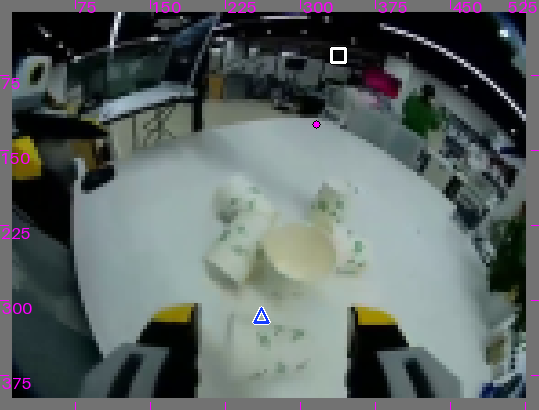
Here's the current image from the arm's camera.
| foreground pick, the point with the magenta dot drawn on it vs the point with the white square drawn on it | The point with the magenta dot drawn on it |
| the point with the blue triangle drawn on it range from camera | 8in |
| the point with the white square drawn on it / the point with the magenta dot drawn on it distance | 183in |
